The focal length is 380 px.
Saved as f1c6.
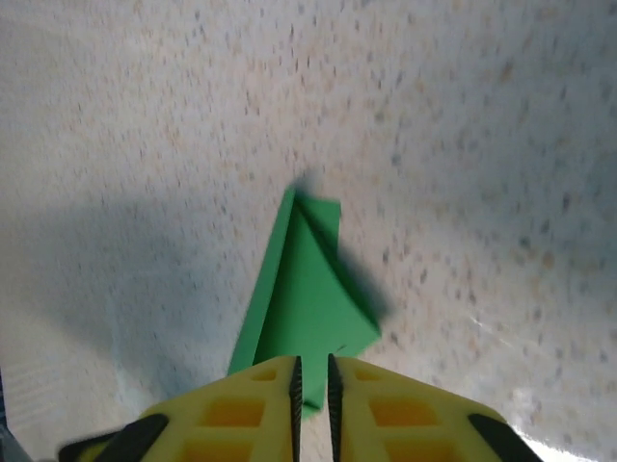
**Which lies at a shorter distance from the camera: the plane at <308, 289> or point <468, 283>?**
Point <468, 283>

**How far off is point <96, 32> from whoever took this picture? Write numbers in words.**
Twenty-eight centimetres

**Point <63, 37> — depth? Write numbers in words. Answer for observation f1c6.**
Thirty-two centimetres

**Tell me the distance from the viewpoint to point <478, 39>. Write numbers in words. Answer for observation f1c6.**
Twelve centimetres

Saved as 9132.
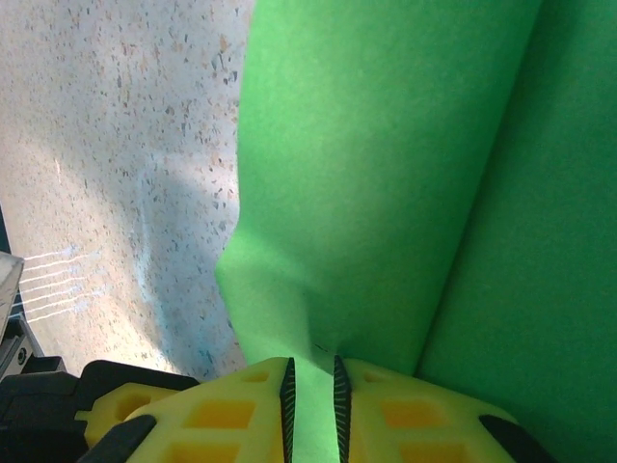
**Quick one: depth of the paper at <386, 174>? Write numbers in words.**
Seven centimetres

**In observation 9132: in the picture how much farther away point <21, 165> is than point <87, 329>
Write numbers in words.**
Five centimetres

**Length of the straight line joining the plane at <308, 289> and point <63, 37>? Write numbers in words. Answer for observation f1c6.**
Thirty-two centimetres

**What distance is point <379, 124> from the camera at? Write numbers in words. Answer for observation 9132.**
Seven centimetres

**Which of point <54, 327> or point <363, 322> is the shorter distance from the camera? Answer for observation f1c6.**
Point <363, 322>

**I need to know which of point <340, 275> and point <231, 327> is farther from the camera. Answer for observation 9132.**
Point <231, 327>

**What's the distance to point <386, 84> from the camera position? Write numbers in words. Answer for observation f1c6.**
Fourteen centimetres

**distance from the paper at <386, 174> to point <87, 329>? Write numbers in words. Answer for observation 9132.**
Thirty-one centimetres

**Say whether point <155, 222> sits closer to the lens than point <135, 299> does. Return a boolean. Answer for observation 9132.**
True

